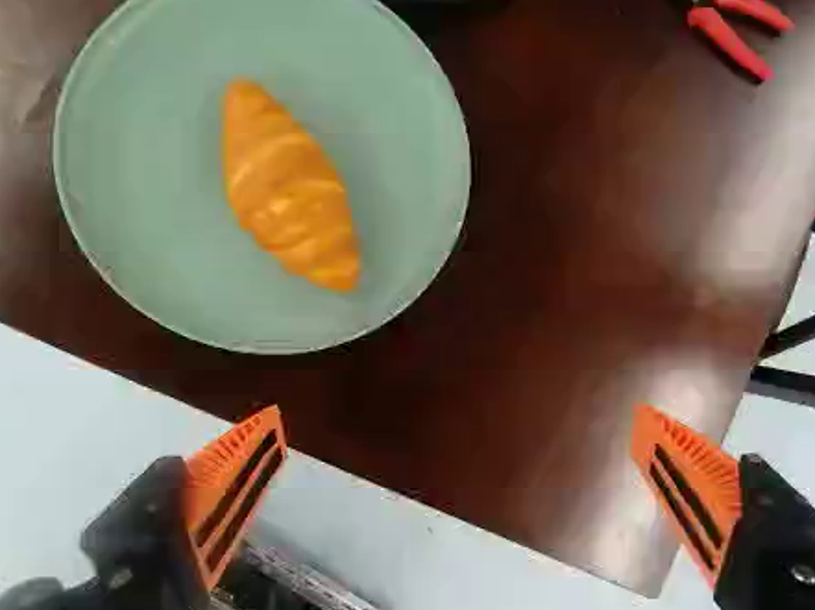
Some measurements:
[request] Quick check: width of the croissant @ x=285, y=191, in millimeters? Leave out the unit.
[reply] 66
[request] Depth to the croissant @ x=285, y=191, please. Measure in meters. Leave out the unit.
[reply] 0.259
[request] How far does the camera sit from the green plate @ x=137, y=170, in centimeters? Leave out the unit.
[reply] 27.4
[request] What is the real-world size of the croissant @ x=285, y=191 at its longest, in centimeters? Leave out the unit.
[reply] 12.2
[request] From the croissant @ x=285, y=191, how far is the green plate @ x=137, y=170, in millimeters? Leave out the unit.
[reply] 102
